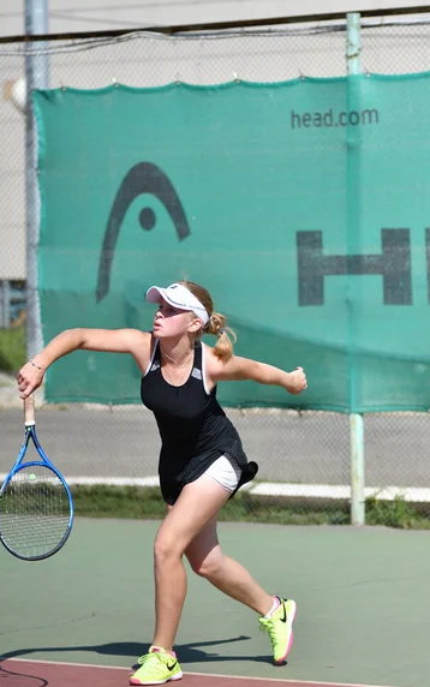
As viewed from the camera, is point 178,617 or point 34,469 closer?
point 178,617

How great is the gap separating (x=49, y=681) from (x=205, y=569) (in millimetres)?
815

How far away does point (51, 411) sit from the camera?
741 inches

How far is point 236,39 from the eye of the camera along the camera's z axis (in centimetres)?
1713

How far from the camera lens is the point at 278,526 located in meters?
16.8

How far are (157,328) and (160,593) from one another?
1014 millimetres

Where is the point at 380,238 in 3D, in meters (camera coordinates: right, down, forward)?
(1.00, -0.64, 16.34)

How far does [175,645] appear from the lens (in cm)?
1130

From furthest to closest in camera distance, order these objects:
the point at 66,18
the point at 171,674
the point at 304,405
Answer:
the point at 66,18 → the point at 304,405 → the point at 171,674

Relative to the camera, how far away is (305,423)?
19.6 metres

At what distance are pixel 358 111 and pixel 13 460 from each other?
4.30m

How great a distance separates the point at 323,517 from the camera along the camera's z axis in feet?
55.4

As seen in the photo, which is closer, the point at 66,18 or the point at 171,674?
the point at 171,674

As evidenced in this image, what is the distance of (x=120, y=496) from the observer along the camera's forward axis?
17.9m

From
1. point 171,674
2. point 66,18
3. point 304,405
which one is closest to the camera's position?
point 171,674

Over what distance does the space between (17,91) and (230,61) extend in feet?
9.78

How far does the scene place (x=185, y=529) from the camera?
10053mm

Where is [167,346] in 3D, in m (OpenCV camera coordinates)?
(-0.18, 0.01, 10.39)

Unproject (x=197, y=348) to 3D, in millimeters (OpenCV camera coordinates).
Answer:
(-68, 21, 10539)

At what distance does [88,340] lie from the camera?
1035 cm

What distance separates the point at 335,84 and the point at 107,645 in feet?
19.4

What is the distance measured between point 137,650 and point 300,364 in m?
5.69

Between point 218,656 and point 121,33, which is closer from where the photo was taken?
point 218,656
